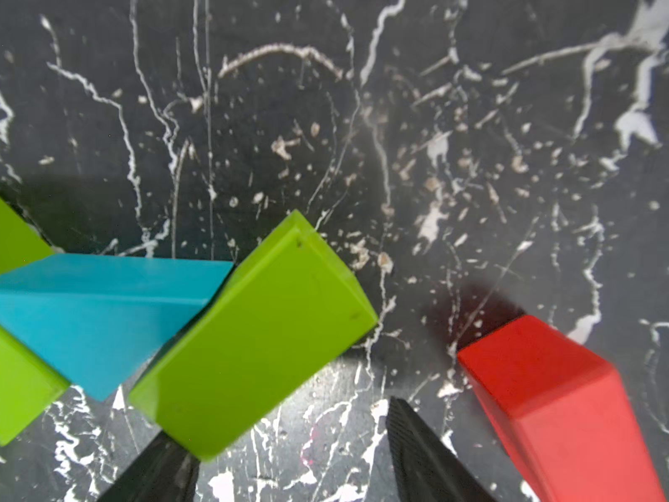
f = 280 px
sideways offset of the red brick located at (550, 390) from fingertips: right: 0.068 meters
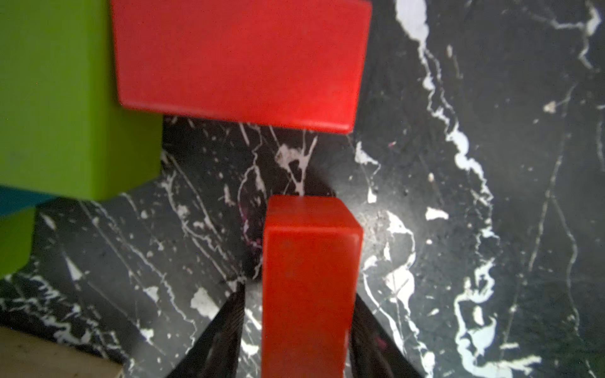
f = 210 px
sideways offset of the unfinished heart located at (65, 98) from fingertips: left: 0.051 meters
